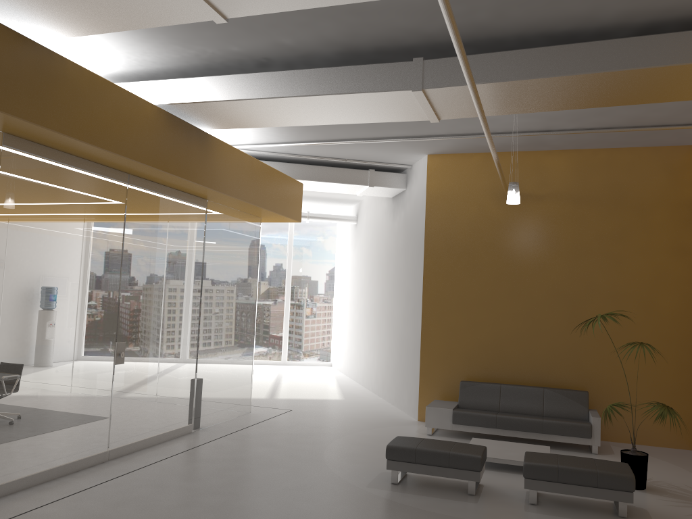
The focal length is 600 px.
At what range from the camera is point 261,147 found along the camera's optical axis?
10329 mm

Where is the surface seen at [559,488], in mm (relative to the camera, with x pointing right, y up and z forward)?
(2073, -2218, 5810)

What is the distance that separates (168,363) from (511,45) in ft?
18.4

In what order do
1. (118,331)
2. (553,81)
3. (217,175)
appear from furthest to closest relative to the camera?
1. (217,175)
2. (118,331)
3. (553,81)

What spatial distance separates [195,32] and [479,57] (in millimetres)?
2793

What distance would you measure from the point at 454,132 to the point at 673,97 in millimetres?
3426

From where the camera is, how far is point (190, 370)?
8.30 metres

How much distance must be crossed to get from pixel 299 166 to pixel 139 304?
184 inches

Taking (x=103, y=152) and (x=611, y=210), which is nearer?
(x=103, y=152)

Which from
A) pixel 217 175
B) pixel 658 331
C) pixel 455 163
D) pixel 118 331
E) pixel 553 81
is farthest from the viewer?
pixel 455 163

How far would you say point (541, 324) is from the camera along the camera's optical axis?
31.0 feet

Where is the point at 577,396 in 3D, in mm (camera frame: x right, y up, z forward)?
(3422, -2023, 8860)

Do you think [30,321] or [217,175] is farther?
[217,175]

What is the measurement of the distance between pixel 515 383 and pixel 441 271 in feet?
7.03

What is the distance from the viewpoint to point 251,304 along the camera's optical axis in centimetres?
997

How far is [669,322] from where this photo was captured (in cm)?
890

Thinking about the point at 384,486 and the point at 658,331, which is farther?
the point at 658,331

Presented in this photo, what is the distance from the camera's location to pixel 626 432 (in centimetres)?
896

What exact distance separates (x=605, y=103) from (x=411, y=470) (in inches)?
169

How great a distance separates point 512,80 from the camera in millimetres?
5596

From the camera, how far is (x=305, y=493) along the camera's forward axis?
5.93 meters

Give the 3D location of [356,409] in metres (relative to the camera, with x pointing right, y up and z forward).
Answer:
(0.19, -2.70, 10.81)

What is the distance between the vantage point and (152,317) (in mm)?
7477
